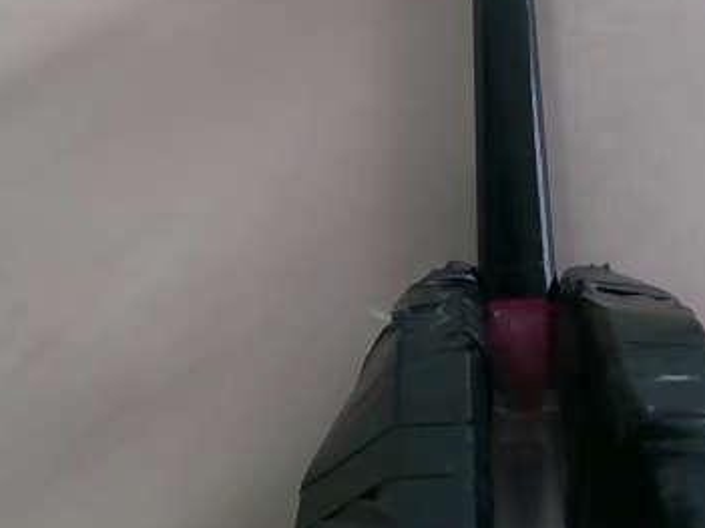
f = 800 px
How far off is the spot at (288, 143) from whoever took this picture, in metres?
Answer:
0.119 m
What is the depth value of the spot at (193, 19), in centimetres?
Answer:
13.4 cm
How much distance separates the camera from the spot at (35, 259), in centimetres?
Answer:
11.7 cm
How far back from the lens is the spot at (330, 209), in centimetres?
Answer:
11.2 cm
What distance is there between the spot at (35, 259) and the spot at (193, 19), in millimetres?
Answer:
47 mm
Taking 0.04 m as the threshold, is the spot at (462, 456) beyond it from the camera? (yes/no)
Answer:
Yes
